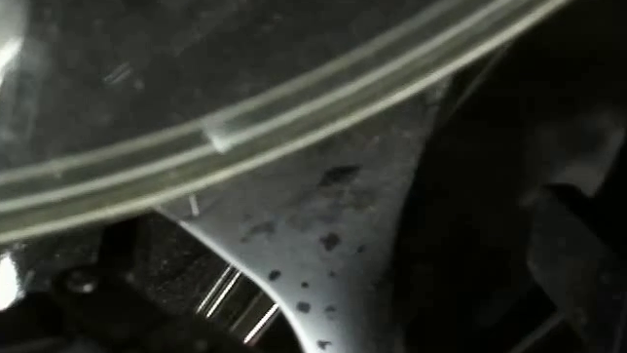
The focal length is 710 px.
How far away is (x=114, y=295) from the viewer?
111 millimetres

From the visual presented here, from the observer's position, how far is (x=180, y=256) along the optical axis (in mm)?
294

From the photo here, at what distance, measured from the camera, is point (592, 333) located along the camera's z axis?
0.15 metres

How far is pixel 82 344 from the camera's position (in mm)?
103
